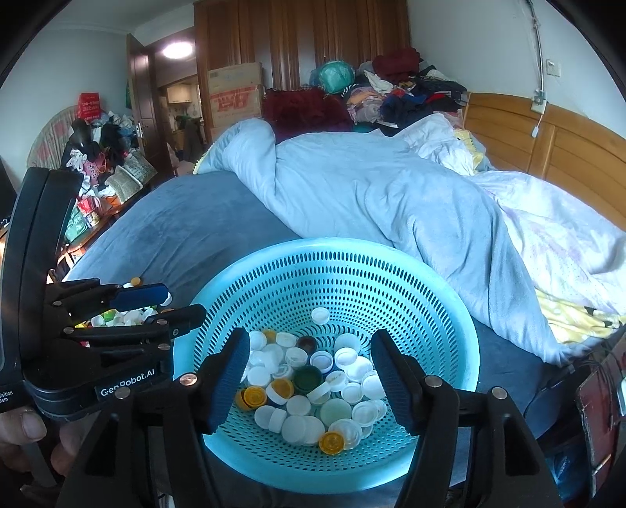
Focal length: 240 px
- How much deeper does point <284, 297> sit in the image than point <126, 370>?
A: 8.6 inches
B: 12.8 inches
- B
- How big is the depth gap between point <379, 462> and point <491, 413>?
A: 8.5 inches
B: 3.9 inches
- B
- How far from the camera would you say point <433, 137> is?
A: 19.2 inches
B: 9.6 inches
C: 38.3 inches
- C
